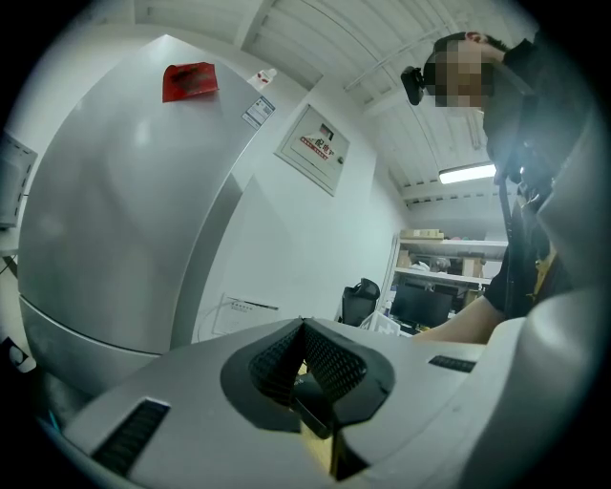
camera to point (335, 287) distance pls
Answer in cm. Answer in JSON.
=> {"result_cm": 100.8}
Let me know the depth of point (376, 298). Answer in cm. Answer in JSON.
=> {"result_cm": 124.3}
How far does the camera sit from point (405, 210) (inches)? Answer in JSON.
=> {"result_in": 89.1}
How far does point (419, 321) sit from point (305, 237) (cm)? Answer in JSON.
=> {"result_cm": 147.4}
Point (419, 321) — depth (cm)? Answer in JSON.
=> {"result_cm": 114.8}
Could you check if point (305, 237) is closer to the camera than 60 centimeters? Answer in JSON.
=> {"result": false}
